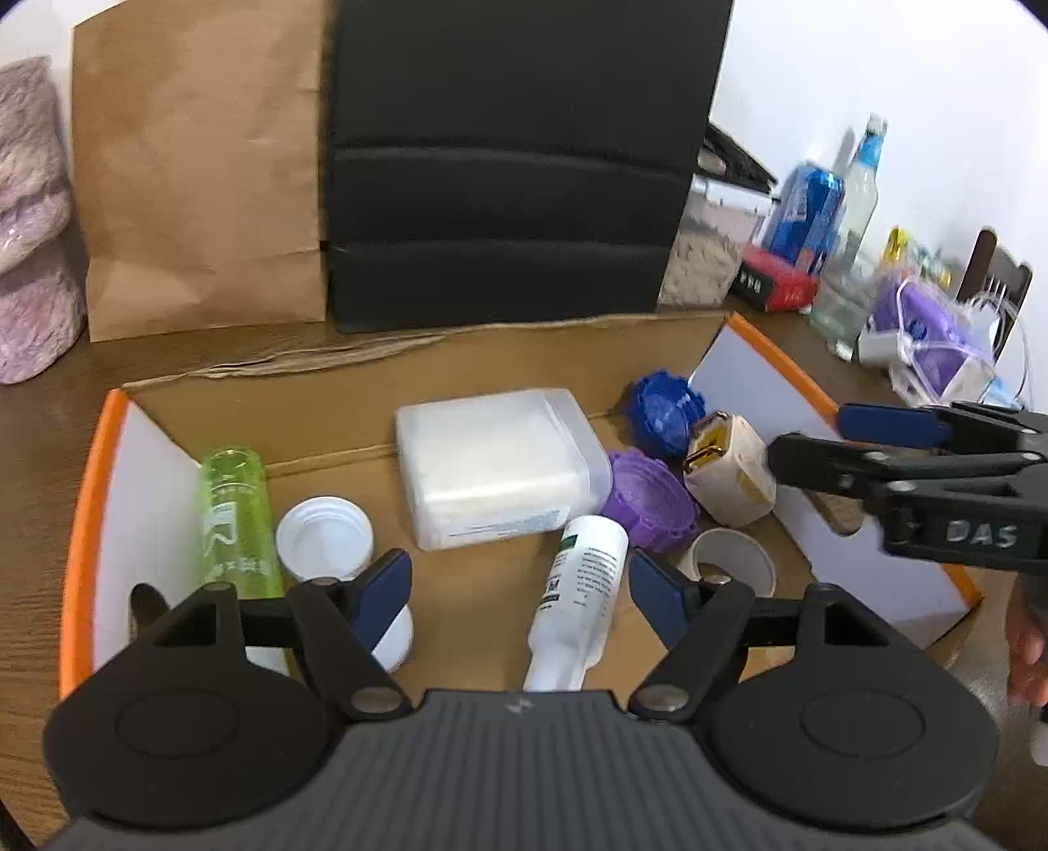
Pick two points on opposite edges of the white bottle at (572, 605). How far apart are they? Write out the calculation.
Real size ~ 2.6 cm
Edge pixels: (542, 597), (611, 616)
Apparent size = sqrt((611 - 542)**2 + (616 - 597)**2) = 72 px
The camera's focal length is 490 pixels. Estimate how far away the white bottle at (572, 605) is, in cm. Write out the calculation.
Depth = focal length * real size / apparent size = 490 * 2.6 / 72 = 17.7 cm
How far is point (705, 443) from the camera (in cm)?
23.2
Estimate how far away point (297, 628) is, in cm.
8.0
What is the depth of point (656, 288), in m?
0.377
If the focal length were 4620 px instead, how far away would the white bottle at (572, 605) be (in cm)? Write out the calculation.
Depth = focal length * real size / apparent size = 4620 * 2.6 / 72 = 166.8 cm
